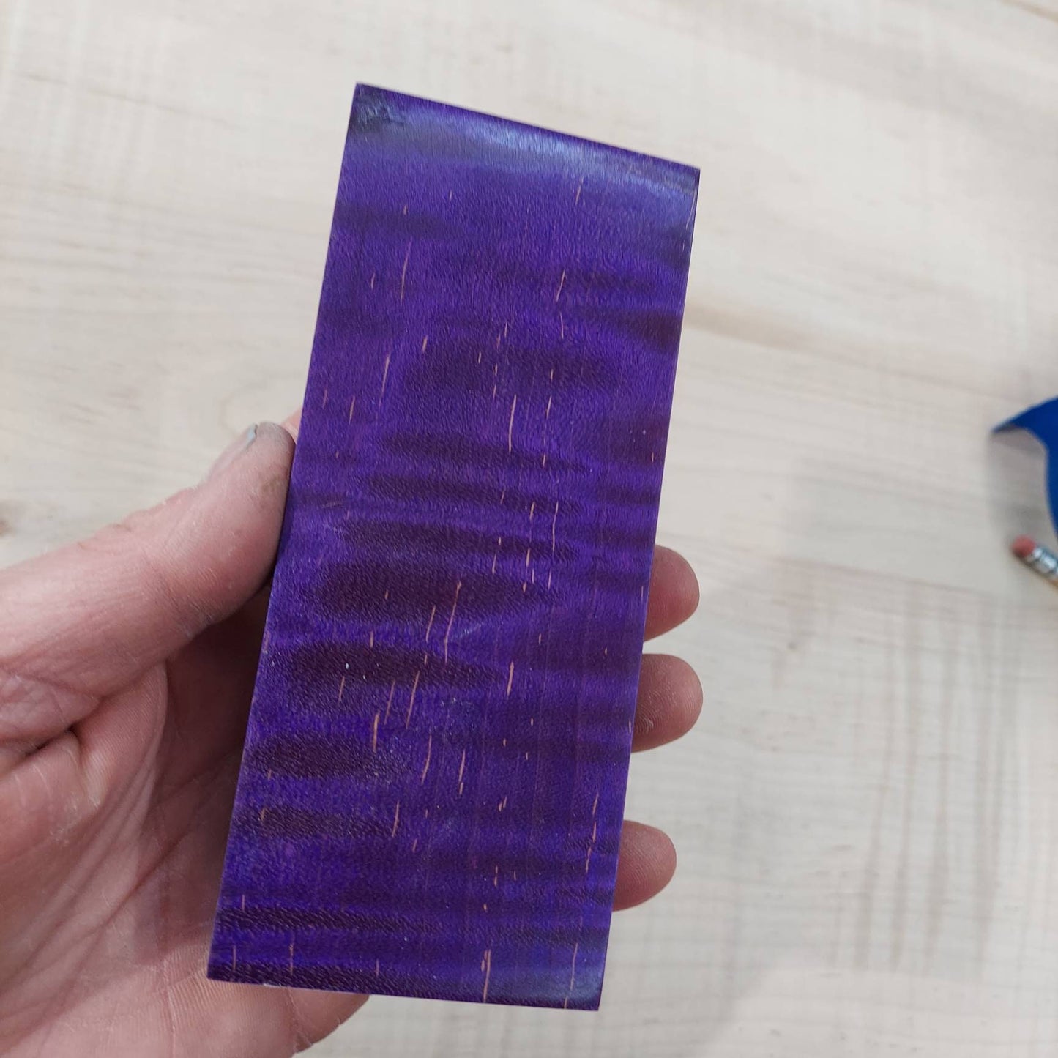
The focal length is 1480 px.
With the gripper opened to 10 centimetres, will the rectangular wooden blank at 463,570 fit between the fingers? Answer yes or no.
yes
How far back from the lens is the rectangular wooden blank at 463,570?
223 millimetres
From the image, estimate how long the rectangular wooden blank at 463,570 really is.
132 millimetres
